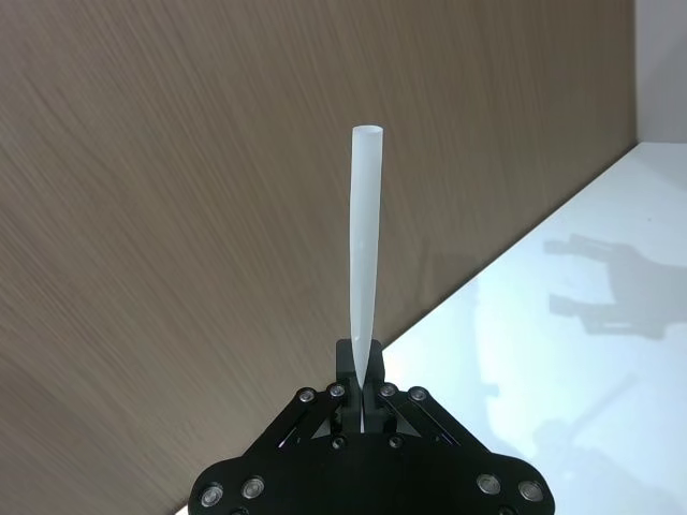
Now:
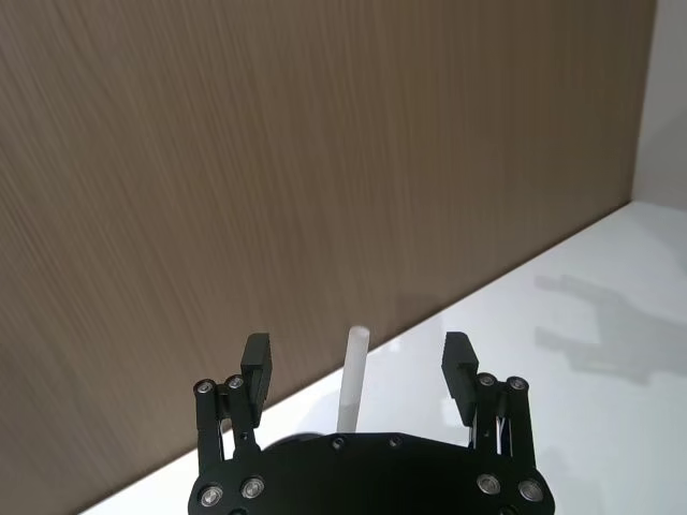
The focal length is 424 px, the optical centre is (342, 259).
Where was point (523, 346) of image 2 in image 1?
[538, 315]
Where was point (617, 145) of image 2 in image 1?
[614, 89]
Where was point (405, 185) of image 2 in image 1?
[398, 179]
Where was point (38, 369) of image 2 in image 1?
[91, 414]
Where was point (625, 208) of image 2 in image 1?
[633, 151]
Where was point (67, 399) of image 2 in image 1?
[122, 434]
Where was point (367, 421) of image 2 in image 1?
hidden
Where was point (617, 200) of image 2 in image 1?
[624, 143]
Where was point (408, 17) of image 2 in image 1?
[371, 17]
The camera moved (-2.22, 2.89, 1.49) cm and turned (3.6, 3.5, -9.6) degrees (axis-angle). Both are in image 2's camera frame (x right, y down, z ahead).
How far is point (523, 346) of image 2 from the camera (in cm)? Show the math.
Same point in image 1: (538, 315)
Lens distortion: small
Without the rotation = (538, 315) rotated by (-3.6, -3.5, 9.6) degrees = (496, 370)
Disparity in x = 496 - 523 = -27 px
Pixels from centre = 496 - 342 = 154 px
Depth = (focal length × move right - pixels from centre × move ahead) / disparity = (424 × (-2.22) - 154 × 1.49) / (-27) = (-941.28 - 229.46) / (-27) = -1170.74 / (-27) = 43.4 cm
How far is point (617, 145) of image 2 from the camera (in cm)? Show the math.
Same point in image 1: (614, 89)
Lens distortion: small
Without the rotation = (614, 89) rotated by (-3.6, -3.5, 9.6) degrees = (595, 167)
Disparity in x = 595 - 617 = -22 px
Pixels from centre = 595 - 342 = 253 px
Depth = (focal length × move right - pixels from centre × move ahead) / disparity = (424 × (-2.22) - 253 × 1.49) / (-22) = (-941.28 - 376.97) / (-22) = -1318.25 / (-22) = 59.9 cm
